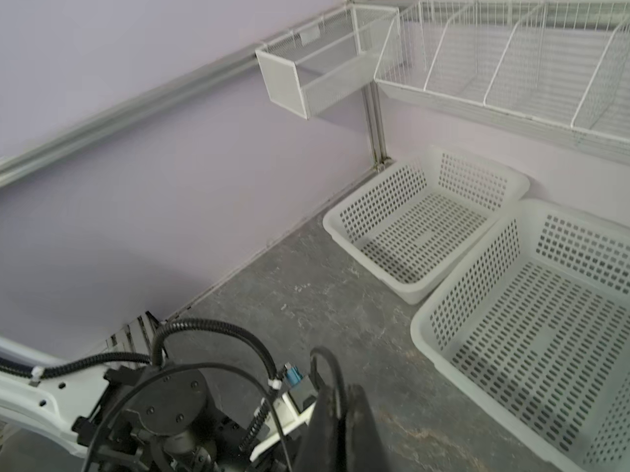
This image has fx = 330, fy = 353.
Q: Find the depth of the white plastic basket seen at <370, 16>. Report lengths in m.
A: About 0.721 m.
